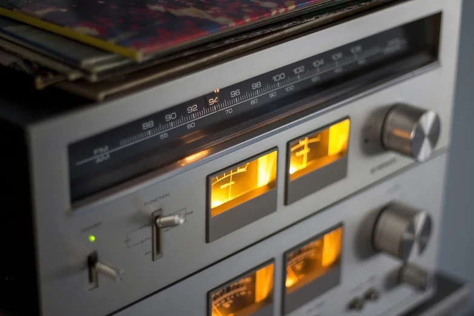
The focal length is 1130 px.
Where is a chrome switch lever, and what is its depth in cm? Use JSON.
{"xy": [169, 221], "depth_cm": 66.4}
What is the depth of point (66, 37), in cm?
65.7
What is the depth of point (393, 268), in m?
0.897
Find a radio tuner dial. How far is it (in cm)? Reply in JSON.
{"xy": [411, 131], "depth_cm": 80.2}
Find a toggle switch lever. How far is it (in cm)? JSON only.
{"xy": [109, 270], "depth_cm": 64.6}
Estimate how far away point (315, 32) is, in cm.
73.2
